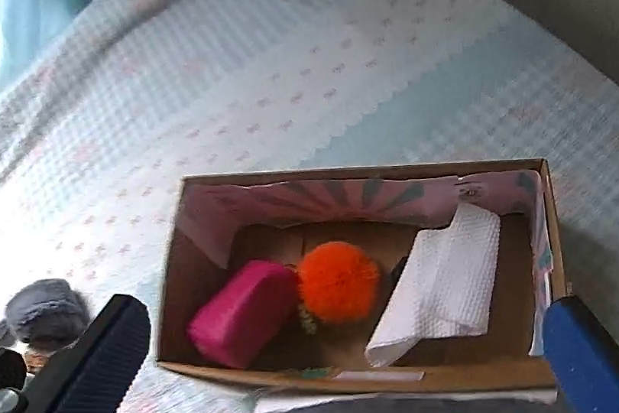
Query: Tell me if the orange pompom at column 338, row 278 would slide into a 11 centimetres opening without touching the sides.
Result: Yes
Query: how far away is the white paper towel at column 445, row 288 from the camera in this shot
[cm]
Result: Looks like 36.2 centimetres.
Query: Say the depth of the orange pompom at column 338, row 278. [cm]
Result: 38.4 centimetres.
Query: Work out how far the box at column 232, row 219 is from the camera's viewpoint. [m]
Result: Close to 0.467 metres.
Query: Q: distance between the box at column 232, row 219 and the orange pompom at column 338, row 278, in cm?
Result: Looks like 14.2 centimetres.
